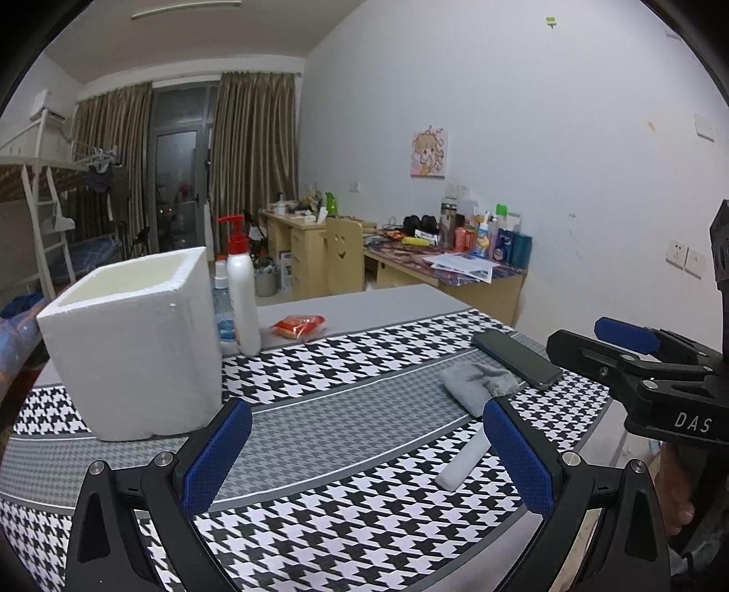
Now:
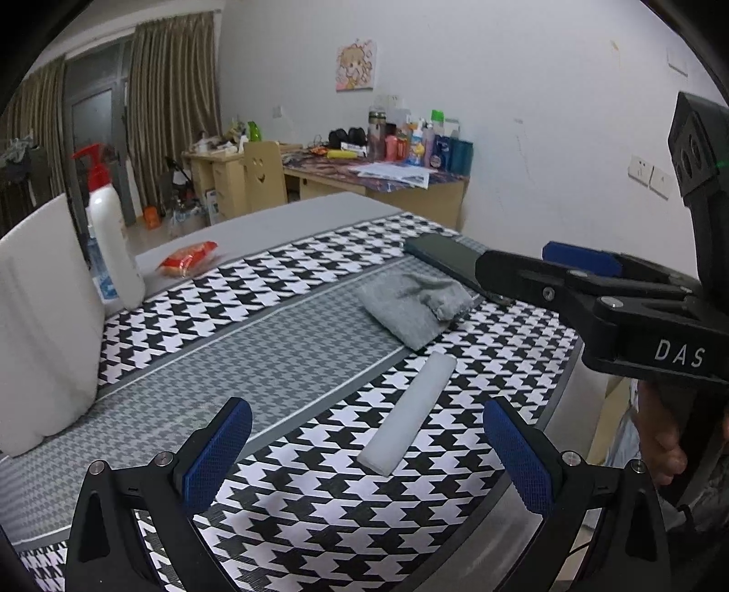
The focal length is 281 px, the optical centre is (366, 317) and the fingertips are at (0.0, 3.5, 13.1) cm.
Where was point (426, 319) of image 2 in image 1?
[485, 397]
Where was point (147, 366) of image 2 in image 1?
[271, 403]
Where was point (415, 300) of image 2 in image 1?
[479, 383]
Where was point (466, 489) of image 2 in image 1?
[500, 506]
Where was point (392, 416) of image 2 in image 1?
[457, 457]
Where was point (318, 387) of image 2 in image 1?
[410, 435]
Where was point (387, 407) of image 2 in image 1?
[455, 451]
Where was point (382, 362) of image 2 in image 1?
[453, 423]
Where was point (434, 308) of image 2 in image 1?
[492, 389]
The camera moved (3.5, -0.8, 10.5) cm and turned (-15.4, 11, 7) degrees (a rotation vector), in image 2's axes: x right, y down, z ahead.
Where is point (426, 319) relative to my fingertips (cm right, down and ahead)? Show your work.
In image 1: (485, 397)
Lens distortion: too large to triangulate
Depth ≈ 23.4 cm
Right of the camera = (x - centre x) · depth / focal length = (426 - 366) · 23.4 / 281 = 5.0 cm
Down from the camera = (y - centre y) · depth / focal length = (319 - 317) · 23.4 / 281 = 0.2 cm
Offset = (right, down, depth) - fingertips = (5.0, 0.2, 23.4) - (0.0, 3.5, 13.1) = (5.0, -3.3, 10.3) cm
If I closed now, would that point be between the fingertips? no
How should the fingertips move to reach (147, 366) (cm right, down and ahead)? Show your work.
In image 1: (271, 403)
Lens distortion: too large to triangulate
Depth ≈ 18.8 cm
Right of the camera ≈ -19.2 cm
Down from the camera ≈ 4.3 cm
Offset = (right, down, depth) - fingertips = (-19.2, 4.3, 18.8) - (0.0, 3.5, 13.1) = (-19.2, 0.8, 5.7) cm
If I closed now, would that point be between the fingertips? no
